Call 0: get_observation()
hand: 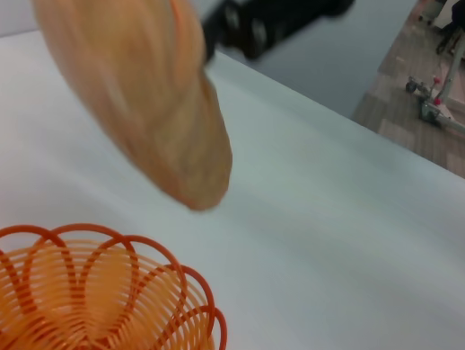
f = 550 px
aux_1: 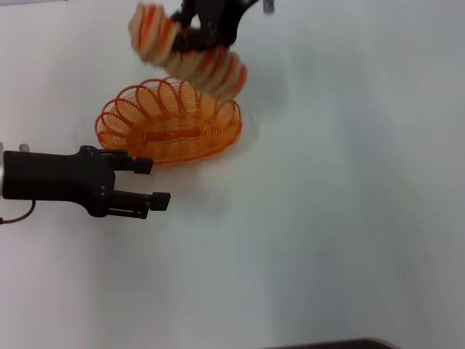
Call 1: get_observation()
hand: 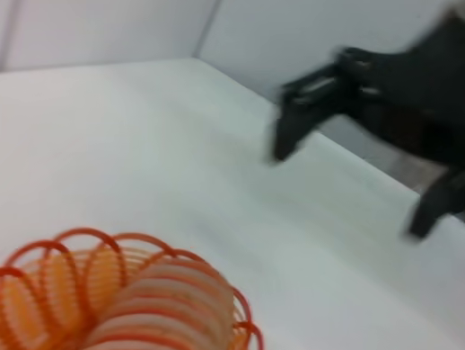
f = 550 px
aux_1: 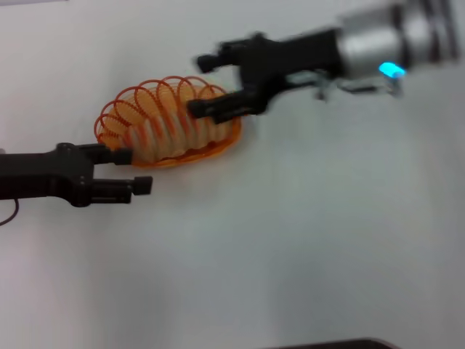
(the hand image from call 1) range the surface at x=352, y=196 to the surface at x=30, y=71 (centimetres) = 37.8
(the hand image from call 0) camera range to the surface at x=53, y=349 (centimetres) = 26.0
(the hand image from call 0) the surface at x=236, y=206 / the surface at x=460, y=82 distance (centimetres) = 490.6
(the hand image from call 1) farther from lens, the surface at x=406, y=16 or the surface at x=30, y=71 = surface at x=406, y=16
